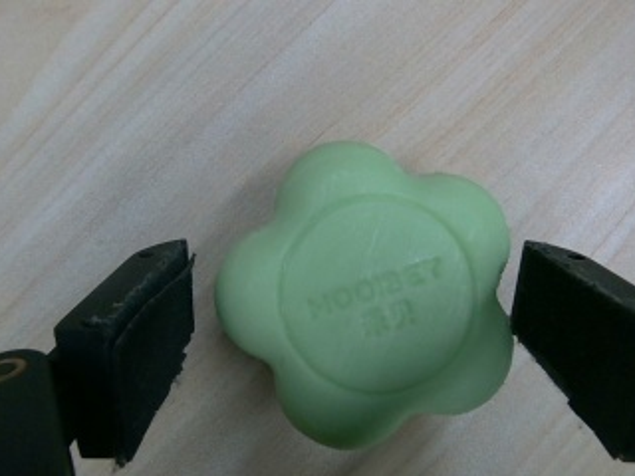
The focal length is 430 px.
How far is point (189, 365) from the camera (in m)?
0.12
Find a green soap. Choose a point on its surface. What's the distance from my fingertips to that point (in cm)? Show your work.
Where the fingertips would meet: at (352, 266), depth ≈ 11.4 cm
Green soap: at (358, 302), depth ≈ 8.3 cm
Forward = object depth − fingertip depth = 8.3 − 11.4 = -3.1 cm
Right of the fingertips ≈ -0.1 cm
Down from the fingertips ≈ 0.5 cm
Distance = √(forward² + right² + down²) = √((-3.1)² + (-0.1)² + 0.5²) = 3.1 cm
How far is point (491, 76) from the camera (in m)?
0.12
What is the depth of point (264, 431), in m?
0.12
